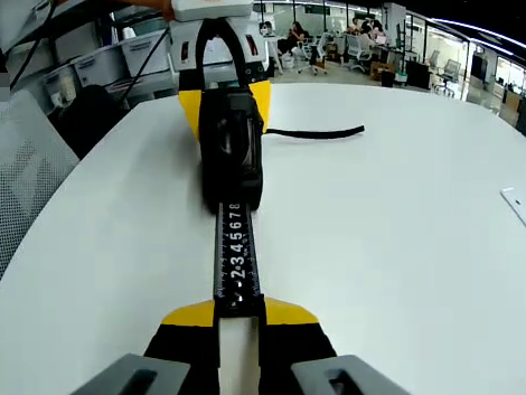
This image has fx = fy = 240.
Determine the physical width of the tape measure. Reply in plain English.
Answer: The breadth of the tape measure is about 2.5 centimeters.
